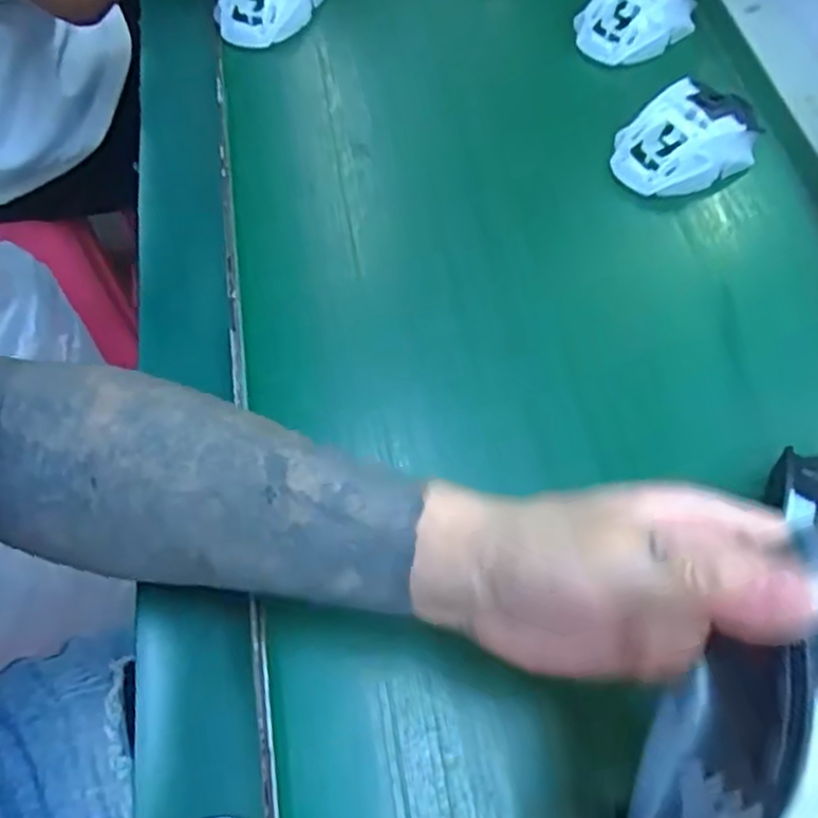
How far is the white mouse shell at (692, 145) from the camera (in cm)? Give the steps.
Edge pixels: (614, 137), (757, 136)
Physical span ≈ 9.4 cm
Span in pixels = √((757 - 614)² + (137 - 136)²) = 143 px
Focal length ≈ 740 px
Depth = focal length · physical span / span in pixels = 740 · 9.4 / 143 = 48.6 cm
